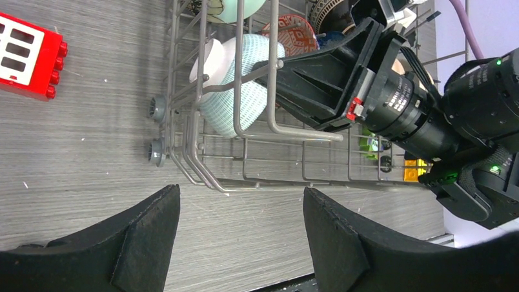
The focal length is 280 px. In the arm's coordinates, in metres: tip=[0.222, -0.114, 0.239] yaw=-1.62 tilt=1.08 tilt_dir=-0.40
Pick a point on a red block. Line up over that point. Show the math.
Red block: at (13, 55)
Where the gripper would land: (143, 187)
Gap right in the picture ~ -0.127 m
Gap up in the picture ~ 0.121 m
Picture right, in the arm's axes = (cos(yaw), sin(yaw)) = (cos(-1.62), sin(-1.62)) = (-0.049, -0.999)
Picture up, in the arm's axes = (-sin(yaw), cos(yaw)) = (0.999, -0.049)
Move = gap right * picture right + gap up * picture up = -0.127 * (-0.049, -0.999) + 0.121 * (0.999, -0.049) = (0.127, 0.121) m
New position = tip + move = (0.222, -0.114) + (0.127, 0.121) = (0.349, 0.007) m
Length of the move = sqrt(0.127**2 + 0.121**2) = 0.175 m
Lined up before moving (within 0.02 m)? 0.175 >= 0.02, so no
